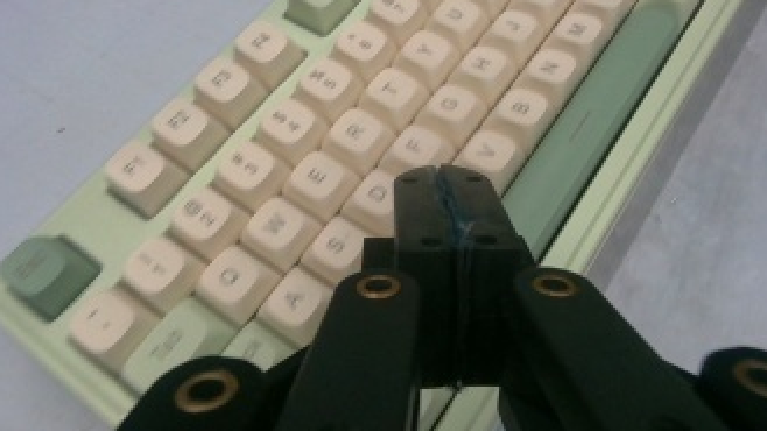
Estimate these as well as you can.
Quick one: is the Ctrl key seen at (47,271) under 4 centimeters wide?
Yes
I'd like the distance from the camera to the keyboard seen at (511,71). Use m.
0.163
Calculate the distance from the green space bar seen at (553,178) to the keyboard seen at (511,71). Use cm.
4.3
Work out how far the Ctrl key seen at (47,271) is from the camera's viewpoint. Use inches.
5.3
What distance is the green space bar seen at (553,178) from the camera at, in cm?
14.3
